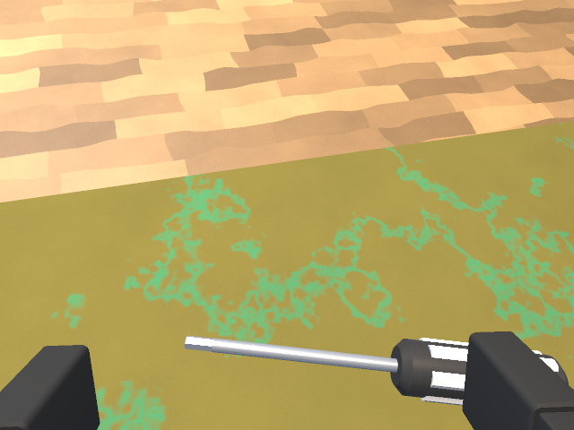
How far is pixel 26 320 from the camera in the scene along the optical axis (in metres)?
0.166

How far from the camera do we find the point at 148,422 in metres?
0.150

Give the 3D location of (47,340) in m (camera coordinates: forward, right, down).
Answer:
(0.162, -0.092, 0.048)

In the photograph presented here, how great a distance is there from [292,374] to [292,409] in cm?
1.3

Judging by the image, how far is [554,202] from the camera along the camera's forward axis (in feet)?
0.759

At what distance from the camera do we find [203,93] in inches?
10.15

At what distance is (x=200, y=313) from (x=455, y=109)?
0.673 ft

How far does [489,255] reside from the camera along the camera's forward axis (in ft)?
0.676

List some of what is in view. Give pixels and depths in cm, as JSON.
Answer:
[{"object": "screwdriver", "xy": [407, 365], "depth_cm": 15.1}]

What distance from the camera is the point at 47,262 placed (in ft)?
0.595

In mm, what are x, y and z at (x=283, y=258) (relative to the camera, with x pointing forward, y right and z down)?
(194, -1, 20)

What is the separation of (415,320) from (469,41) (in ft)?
0.794

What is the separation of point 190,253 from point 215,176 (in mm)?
47

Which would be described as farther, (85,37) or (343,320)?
(85,37)

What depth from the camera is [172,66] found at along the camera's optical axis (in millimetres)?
270

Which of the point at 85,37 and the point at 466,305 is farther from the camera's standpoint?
the point at 85,37

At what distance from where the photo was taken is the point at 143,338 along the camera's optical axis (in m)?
0.167

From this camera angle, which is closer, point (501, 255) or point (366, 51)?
point (501, 255)
